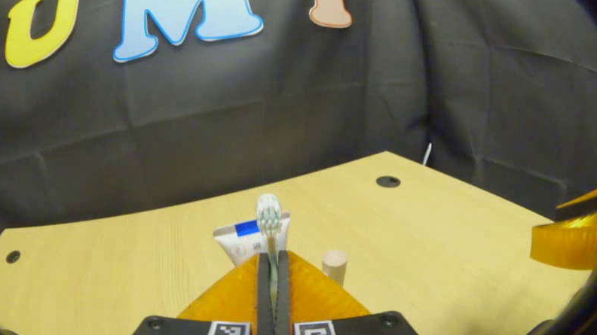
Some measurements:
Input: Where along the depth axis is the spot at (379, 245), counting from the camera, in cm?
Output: 36 cm, roughly.
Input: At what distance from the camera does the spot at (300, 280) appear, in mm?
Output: About 108 mm.
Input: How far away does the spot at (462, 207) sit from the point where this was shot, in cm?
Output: Roughly 41 cm from the viewpoint.
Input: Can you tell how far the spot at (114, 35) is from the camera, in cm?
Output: It's roughly 39 cm from the lens.
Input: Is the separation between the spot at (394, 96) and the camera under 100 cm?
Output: yes
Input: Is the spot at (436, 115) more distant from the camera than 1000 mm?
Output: no
